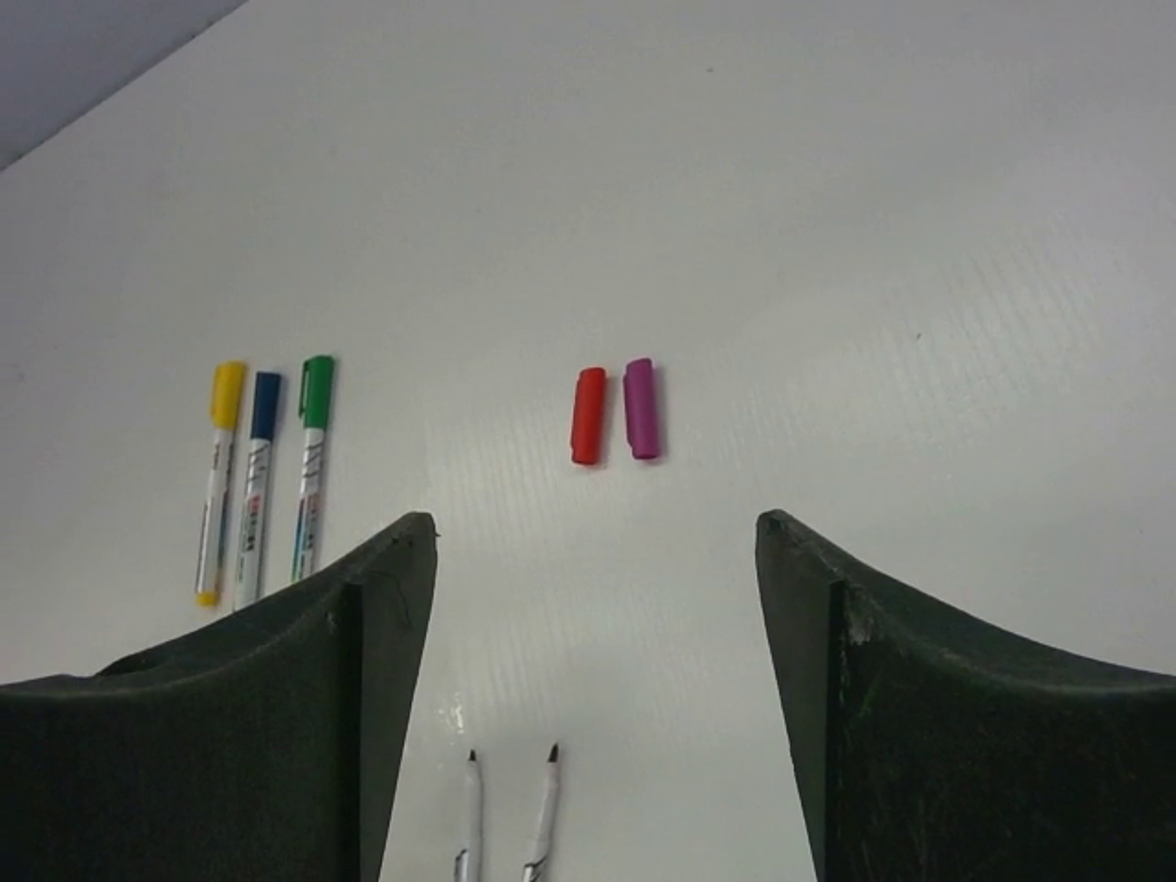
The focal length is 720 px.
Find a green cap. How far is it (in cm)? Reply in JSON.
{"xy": [316, 368], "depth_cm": 38.7}
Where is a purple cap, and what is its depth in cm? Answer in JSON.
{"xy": [638, 375], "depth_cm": 30.5}
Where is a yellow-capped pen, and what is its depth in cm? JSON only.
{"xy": [230, 375], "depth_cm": 41.7}
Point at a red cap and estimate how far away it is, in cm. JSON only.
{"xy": [594, 381], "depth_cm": 31.4}
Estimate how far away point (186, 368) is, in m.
0.450
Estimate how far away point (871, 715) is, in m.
0.087
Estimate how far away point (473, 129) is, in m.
0.391
